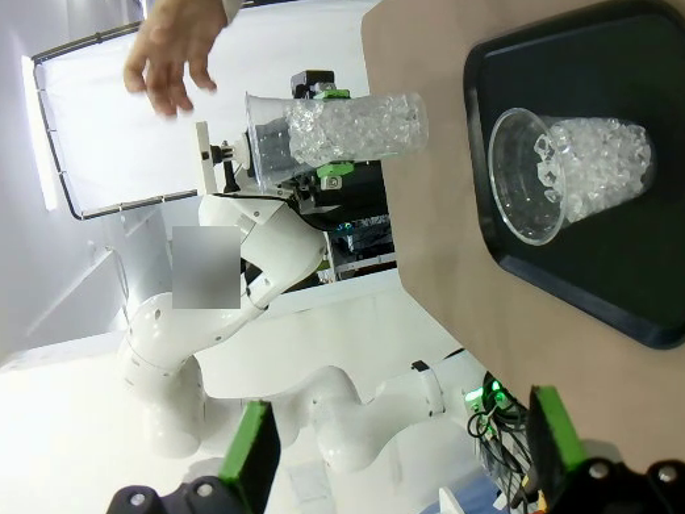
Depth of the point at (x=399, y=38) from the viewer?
~82.8 centimetres
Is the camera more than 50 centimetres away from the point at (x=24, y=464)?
yes
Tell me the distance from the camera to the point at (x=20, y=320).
~233.3 centimetres
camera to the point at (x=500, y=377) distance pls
~77.2 centimetres
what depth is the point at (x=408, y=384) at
~87.1 centimetres
